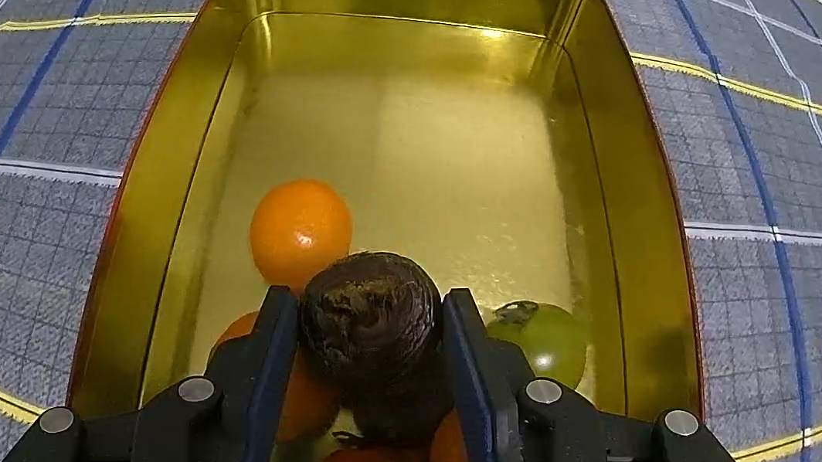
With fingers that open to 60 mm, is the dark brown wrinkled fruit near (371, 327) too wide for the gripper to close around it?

No.

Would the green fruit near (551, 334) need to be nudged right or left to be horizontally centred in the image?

Left.

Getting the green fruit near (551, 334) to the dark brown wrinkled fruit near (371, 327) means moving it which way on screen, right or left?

Left.

